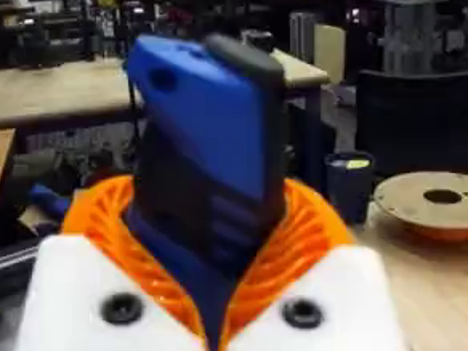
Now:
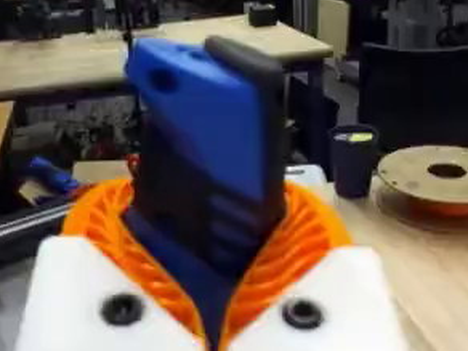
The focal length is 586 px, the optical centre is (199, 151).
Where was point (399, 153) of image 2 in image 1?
[396, 178]
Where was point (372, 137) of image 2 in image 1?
[369, 163]
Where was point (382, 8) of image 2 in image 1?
[377, 35]
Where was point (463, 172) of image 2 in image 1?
[459, 197]
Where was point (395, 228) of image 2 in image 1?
[391, 254]
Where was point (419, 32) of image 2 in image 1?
[414, 59]
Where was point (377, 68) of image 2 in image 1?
[373, 94]
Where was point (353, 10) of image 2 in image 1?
[349, 36]
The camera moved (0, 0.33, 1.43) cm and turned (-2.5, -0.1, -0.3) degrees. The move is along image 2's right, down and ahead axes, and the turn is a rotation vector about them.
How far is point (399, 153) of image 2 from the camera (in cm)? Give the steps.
Same point in image 1: (396, 178)
Lens distortion: small
Without the rotation = (396, 178) rotated by (2.5, 0.1, 0.3) degrees = (397, 153)
Parallax in x = 397 - 399 = -2 px, too small to triangulate
Depth ≈ 95.2 cm
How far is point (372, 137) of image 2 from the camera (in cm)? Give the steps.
Same point in image 1: (369, 163)
Lens distortion: small
Without the rotation = (369, 163) rotated by (2.5, 0.1, 0.3) degrees = (370, 138)
Parallax in x = 370 - 372 = -2 px, too small to triangulate
Depth ≈ 89.9 cm
